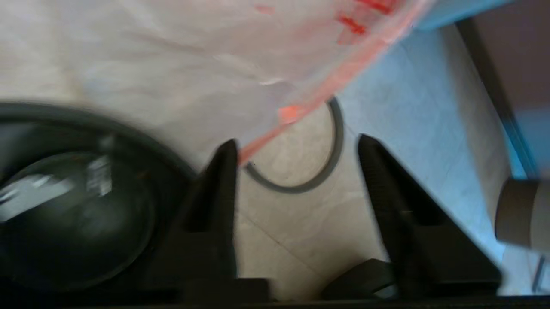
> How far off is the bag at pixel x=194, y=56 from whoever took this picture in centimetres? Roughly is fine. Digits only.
48
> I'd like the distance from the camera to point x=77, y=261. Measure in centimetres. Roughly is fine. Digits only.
40
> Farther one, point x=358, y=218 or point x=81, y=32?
point x=358, y=218
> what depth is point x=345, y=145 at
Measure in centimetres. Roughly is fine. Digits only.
67
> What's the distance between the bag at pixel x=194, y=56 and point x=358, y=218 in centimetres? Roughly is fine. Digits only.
53
